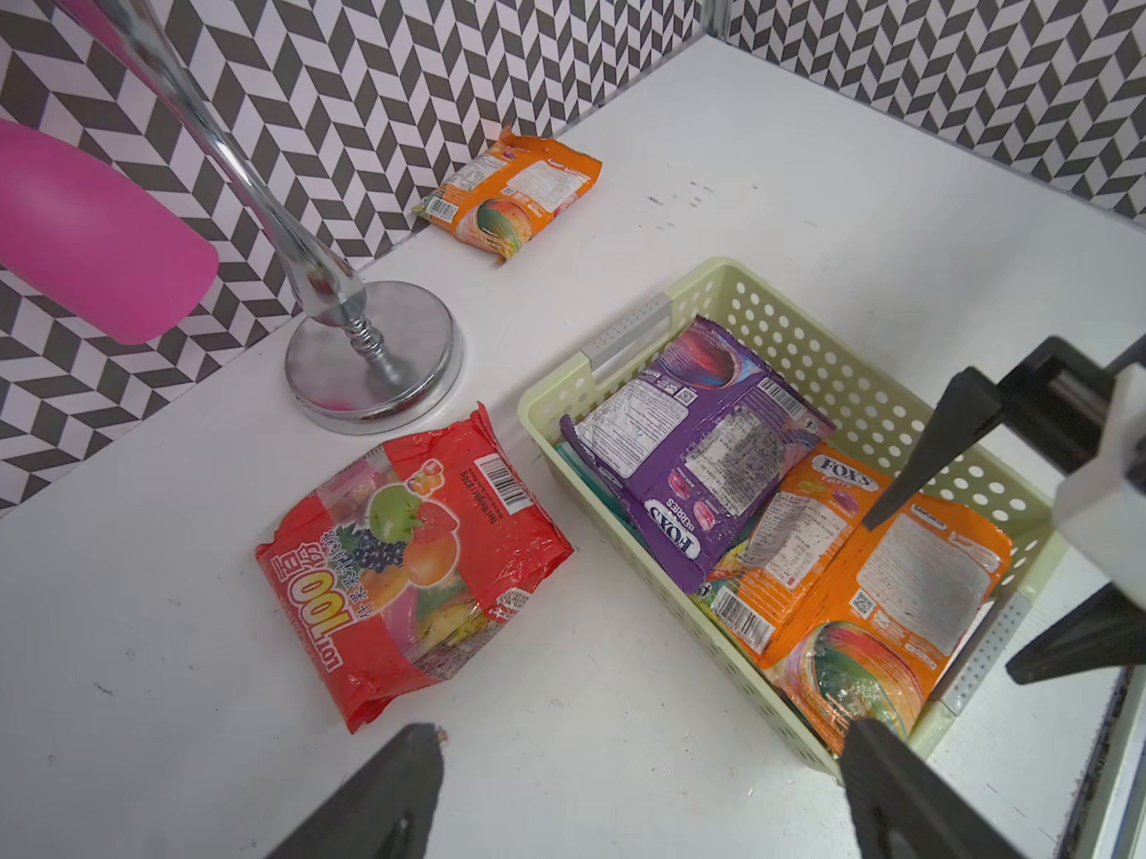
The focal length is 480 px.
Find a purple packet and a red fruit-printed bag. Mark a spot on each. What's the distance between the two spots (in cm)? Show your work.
Purple packet: at (695, 439), depth ≈ 32.3 cm
Red fruit-printed bag: at (417, 550), depth ≈ 30.9 cm
Offset in the image plane ≈ 19.3 cm
Depth offset = 32.3 - 30.9 = 1.4 cm
Distance = sqrt(offset in the image plane^2 + depth offset^2) = sqrt(19.3^2 + 1.4^2) = 19.4 cm
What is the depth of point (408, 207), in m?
0.52
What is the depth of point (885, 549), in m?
0.29
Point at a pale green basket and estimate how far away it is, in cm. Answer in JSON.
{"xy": [881, 416], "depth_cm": 35.1}
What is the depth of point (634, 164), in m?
0.56
